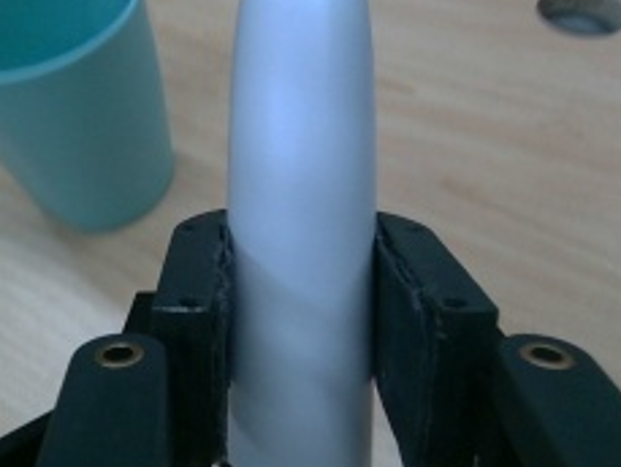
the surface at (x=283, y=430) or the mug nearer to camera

surface at (x=283, y=430)

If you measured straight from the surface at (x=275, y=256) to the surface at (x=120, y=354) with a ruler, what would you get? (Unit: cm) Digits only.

2.9

